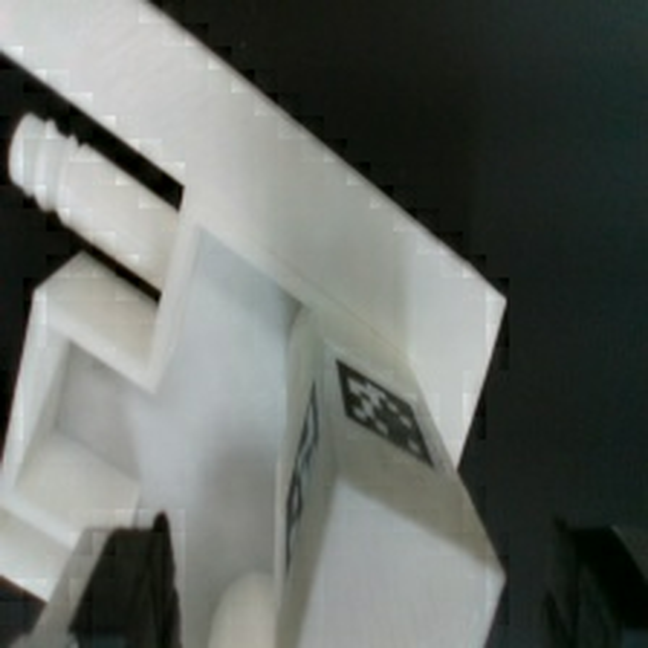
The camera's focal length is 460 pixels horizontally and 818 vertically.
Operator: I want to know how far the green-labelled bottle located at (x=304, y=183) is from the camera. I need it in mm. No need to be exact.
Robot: I can't spot any green-labelled bottle.
